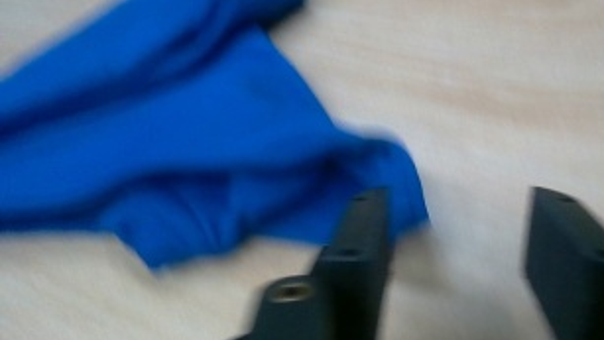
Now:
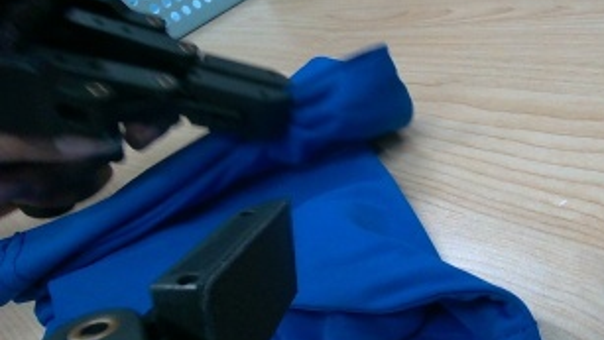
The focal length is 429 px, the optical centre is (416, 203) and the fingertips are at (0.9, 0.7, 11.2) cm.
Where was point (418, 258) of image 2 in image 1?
[312, 120]
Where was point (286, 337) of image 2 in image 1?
[195, 201]
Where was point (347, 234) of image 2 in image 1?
[244, 106]
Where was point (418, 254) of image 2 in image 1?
[312, 117]
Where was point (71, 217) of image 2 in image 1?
out of view
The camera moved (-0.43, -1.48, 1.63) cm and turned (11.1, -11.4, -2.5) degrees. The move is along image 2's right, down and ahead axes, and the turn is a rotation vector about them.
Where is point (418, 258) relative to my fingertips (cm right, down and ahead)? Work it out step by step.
Same point in image 1: (312, 120)
Lens distortion: small
Corrected for the turn = (312, 120) rotated by (-11.1, 11.4, 2.5) degrees = (402, 203)
Disparity in y = 203 - 258 = -55 px
Pixels from centre = 203 - 203 = 0 px
Depth = (focal length * move down - pixels from centre * move ahead) / disparity = (429 * (-1.48) - 0 * 1.63) / (-55) = (-634.92 - 0) / (-55) = -634.92 / (-55) = 11.5 cm
Right of the camera = (x - centre x) * depth / focal length = (418 - 416) * 11.5 / 429 = 0.1 cm
Down from the camera = (y - centre y) * depth / focal length = (258 - 203) * 11.5 / 429 = 1.5 cm
From the fingertips = (right, down, depth) - fingertips = (0.1, 1.5, 11.5) - (0.9, 0.7, 11.2) = (-0.8, 0.8, 0.3) cm
Between the fingers? yes
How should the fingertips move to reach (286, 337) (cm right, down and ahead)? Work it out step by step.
Same point in image 1: (195, 201)
Lens distortion: small
Corrected for the turn = (195, 201) rotated by (-11.1, 11.4, 2.5) degrees = (290, 275)
Disparity in y = 275 - 337 = -62 px
Pixels from centre = 275 - 203 = 72 px
Depth = (focal length * move down - pixels from centre * move ahead) / disparity = (429 * (-1.48) - 72 * 1.63) / (-62) = (-634.92 - 117.36) / (-62) = -752.28 / (-62) = 12.1 cm
Right of the camera = (x - centre x) * depth / focal length = (286 - 416) * 12.1 / 429 = -3.7 cm
Down from the camera = (y - centre y) * depth / focal length = (337 - 203) * 12.1 / 429 = 3.8 cm
From the fingertips = (right, down, depth) - fingertips = (-3.7, 3.8, 12.1) - (0.9, 0.7, 11.2) = (-4.6, 3.1, 0.9) cm
Between the fingers? no
